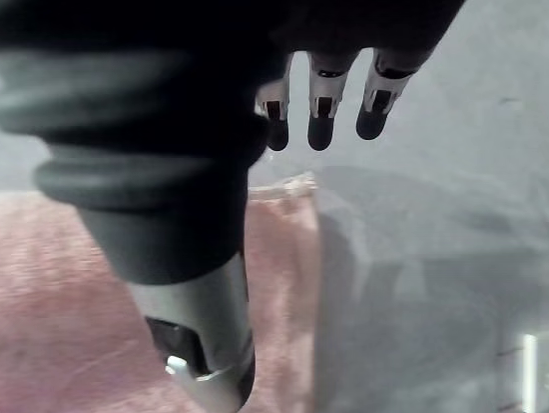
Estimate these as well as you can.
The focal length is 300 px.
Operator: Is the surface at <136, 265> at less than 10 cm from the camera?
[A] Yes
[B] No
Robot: A
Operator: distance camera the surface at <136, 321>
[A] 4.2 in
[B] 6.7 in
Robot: B
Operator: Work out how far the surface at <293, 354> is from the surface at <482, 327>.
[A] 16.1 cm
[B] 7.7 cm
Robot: A
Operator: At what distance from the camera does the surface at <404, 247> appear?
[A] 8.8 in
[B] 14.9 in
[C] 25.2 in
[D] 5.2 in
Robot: A
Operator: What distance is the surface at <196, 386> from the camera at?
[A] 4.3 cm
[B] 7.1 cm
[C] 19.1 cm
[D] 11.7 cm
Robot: B
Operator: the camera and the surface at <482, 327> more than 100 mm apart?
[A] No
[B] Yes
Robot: B
